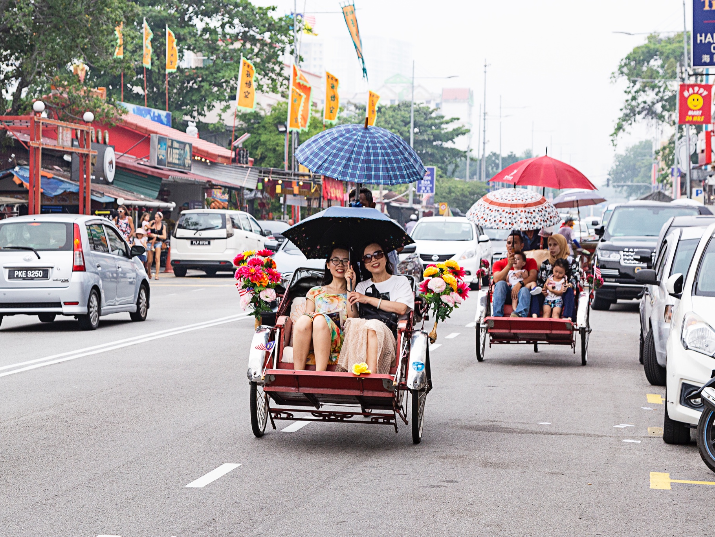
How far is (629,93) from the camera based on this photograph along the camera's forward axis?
65.6 m

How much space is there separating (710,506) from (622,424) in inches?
103

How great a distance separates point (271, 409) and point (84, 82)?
42187mm

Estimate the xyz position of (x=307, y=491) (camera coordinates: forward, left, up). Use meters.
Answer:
(6.06, 0.28, -1.27)

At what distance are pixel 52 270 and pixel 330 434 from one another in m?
8.07

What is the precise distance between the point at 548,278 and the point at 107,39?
71.4 ft

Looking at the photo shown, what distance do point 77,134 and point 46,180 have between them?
2.66 metres

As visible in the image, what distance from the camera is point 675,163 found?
64.5 meters

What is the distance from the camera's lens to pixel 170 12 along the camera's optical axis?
50.3 metres

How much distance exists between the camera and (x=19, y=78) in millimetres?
30726

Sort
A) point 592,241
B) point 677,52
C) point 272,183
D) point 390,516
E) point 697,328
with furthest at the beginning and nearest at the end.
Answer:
point 677,52
point 272,183
point 592,241
point 697,328
point 390,516

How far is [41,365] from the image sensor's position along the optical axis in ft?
37.7

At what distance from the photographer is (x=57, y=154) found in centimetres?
3218

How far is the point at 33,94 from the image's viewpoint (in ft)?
107

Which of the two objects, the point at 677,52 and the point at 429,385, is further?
the point at 677,52

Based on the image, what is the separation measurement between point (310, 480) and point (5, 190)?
79.8ft

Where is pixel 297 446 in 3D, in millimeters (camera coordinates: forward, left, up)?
(7462, 422, -1242)

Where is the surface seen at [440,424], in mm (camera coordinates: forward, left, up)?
(8325, -645, -1216)

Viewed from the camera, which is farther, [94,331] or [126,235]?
[126,235]

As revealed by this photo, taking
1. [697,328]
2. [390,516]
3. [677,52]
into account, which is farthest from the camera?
[677,52]

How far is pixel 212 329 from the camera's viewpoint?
1574 centimetres

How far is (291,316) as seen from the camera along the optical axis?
7.95 m

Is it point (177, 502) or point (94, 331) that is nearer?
point (177, 502)
